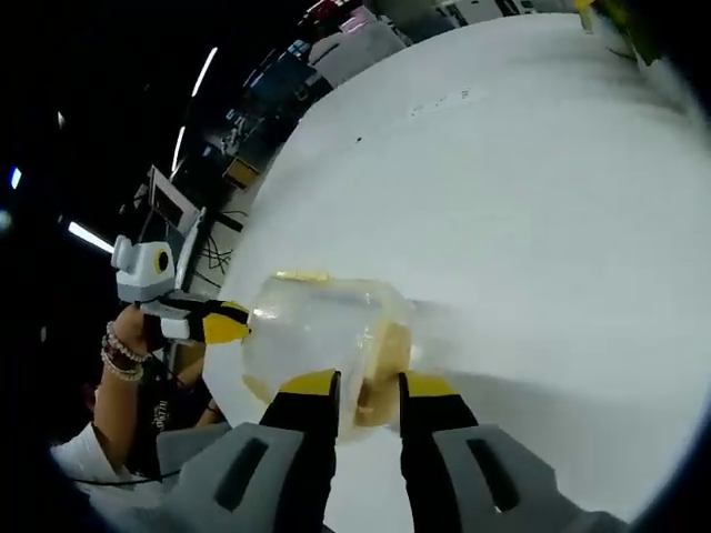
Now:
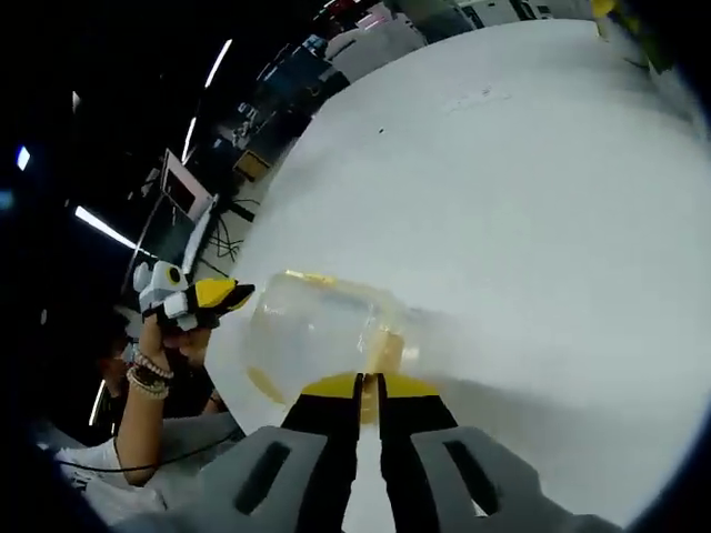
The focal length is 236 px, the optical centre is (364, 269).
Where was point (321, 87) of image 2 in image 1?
[308, 91]
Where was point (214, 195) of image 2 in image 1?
[201, 209]
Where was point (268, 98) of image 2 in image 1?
[255, 104]
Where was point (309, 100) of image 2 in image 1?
[296, 105]
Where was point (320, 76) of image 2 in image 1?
[306, 80]
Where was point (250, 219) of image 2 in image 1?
[239, 229]
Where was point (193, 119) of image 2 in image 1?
[182, 128]
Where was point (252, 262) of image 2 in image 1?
[244, 270]
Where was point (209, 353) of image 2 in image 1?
[206, 365]
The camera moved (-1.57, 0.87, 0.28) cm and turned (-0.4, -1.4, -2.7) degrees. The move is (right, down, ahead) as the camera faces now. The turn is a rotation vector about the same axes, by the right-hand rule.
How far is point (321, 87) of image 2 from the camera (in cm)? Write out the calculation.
Match in image 1: (308, 91)
Lens distortion: too large to triangulate
Depth: about 389.8 cm
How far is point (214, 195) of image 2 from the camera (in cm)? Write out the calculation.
Match in image 1: (201, 209)
Lens distortion: too large to triangulate
Depth: about 59.4 cm
